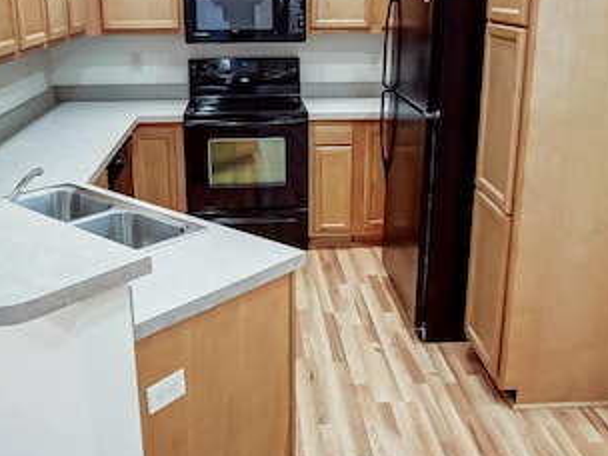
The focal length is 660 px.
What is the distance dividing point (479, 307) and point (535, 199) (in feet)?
2.21

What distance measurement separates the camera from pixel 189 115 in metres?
4.02

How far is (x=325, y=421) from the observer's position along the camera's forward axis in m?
2.64

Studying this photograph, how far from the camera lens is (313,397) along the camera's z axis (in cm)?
279

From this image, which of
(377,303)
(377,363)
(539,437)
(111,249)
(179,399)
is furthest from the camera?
(377,303)

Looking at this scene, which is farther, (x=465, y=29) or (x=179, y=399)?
(x=465, y=29)

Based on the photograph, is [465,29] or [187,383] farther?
[465,29]

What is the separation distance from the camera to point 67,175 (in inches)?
107

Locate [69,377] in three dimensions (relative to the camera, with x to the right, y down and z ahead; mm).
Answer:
(-504, 317, 1431)

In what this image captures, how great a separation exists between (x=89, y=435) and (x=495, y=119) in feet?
6.30

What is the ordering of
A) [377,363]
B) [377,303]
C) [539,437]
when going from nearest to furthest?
[539,437]
[377,363]
[377,303]

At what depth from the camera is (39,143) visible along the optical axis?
11.0 feet

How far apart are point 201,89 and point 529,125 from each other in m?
2.67

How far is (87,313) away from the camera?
52.2 inches

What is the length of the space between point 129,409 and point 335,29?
3.29 metres

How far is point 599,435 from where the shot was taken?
2.57 m

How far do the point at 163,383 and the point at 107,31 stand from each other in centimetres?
315

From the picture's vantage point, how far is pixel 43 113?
418 cm

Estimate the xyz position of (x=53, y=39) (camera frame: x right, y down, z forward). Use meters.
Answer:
(-1.28, -0.97, 3.29)

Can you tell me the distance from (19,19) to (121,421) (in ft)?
6.45

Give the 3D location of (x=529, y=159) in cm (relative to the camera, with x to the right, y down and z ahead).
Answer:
(82, -26, 240)

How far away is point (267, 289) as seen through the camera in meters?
1.81

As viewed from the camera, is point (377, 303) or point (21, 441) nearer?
point (21, 441)
